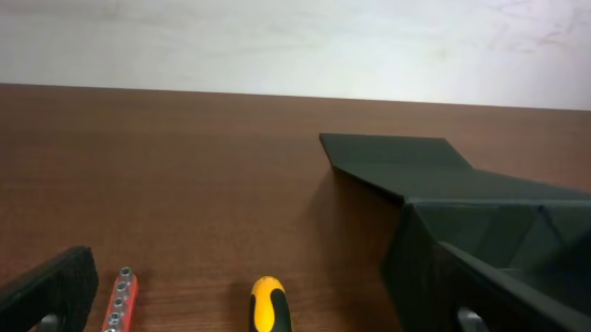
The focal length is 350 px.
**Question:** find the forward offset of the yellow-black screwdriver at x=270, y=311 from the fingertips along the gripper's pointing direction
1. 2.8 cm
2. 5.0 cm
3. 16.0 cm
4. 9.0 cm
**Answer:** 4

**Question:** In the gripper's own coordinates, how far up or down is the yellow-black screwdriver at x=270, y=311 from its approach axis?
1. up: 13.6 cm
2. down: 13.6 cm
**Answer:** 2

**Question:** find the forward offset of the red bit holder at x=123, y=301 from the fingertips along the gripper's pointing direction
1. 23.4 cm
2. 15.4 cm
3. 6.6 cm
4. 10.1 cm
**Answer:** 4

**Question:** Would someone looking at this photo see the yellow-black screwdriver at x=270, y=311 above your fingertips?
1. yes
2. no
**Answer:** 2

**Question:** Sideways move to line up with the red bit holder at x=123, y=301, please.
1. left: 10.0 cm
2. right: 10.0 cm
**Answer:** 1

